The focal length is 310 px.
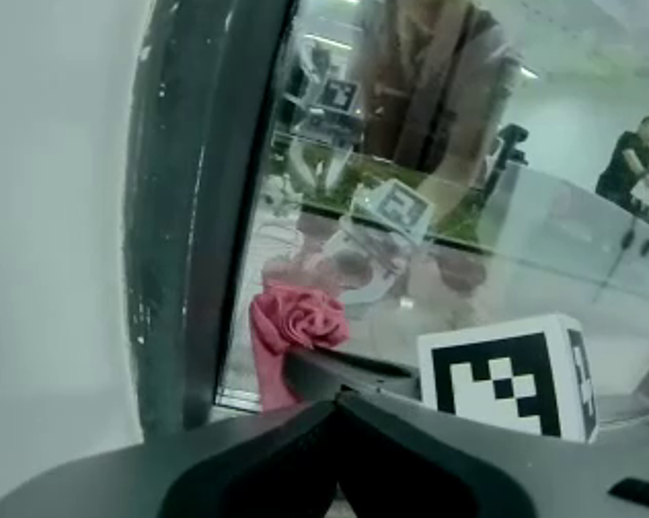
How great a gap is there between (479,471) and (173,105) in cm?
15.9

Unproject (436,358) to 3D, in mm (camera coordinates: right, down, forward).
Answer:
(54, 49, 141)

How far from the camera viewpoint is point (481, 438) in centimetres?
7.1

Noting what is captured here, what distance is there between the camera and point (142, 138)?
116 mm

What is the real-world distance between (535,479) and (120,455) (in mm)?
95

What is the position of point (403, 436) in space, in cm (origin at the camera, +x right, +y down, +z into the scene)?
(2.1, 4.8, 7.6)

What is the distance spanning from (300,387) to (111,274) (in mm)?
140

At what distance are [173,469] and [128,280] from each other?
11.4 centimetres

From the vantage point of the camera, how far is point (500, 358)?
4.94 inches

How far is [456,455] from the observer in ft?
0.212

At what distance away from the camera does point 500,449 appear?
64 millimetres

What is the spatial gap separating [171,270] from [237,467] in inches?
4.31

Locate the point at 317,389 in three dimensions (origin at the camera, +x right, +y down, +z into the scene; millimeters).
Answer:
(-5, 86, 195)

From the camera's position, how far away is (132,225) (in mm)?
132

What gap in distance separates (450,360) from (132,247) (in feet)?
0.532

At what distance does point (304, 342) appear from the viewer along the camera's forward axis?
0.231 m

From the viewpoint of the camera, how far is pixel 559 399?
4.19 inches

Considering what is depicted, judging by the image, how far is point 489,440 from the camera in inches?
2.71
